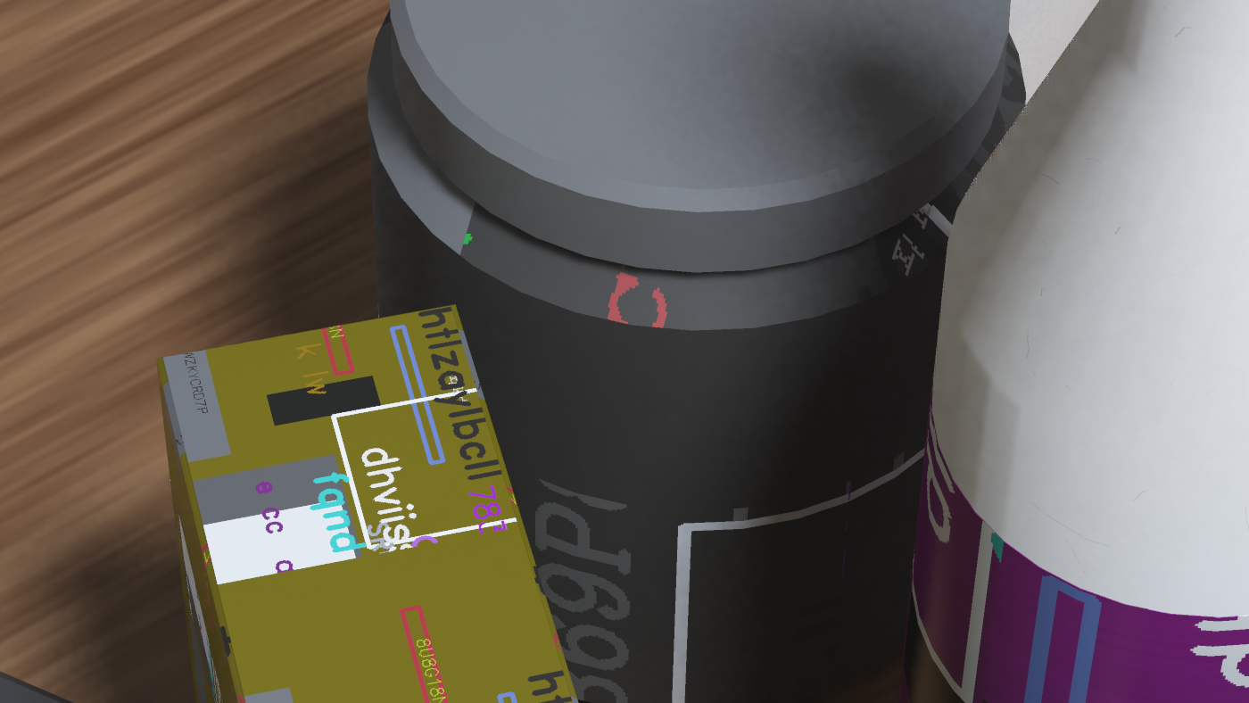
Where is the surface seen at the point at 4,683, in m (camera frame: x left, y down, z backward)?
(0.087, 0.047, -0.556)

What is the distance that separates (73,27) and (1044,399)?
282 millimetres

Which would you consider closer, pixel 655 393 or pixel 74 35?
pixel 655 393

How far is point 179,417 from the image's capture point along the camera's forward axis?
1.601ft

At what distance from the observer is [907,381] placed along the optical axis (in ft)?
1.723

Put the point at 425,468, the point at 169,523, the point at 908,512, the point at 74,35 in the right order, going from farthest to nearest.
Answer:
1. the point at 74,35
2. the point at 169,523
3. the point at 908,512
4. the point at 425,468

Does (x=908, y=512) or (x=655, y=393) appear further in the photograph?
(x=908, y=512)

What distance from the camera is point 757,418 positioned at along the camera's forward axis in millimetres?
516

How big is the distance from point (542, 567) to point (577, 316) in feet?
0.178

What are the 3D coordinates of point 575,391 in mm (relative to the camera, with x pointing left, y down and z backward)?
(6, 5, -516)

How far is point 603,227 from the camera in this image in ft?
1.629

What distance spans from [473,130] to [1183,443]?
11.8 centimetres

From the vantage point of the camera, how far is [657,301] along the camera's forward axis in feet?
1.649

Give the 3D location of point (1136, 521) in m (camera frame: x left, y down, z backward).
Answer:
(-0.055, 0.018, -0.429)

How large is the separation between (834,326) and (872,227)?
0.046 ft

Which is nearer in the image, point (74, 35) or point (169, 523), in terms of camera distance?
point (169, 523)

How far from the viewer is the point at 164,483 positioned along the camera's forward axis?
599 millimetres

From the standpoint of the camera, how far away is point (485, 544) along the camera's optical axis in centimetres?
47.5

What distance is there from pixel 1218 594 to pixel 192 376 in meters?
0.134

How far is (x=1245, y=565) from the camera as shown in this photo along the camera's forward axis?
43.2 cm

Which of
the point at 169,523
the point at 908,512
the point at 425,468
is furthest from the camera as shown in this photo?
the point at 169,523

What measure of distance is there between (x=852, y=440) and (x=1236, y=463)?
0.112 m

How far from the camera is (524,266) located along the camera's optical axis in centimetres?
50.6
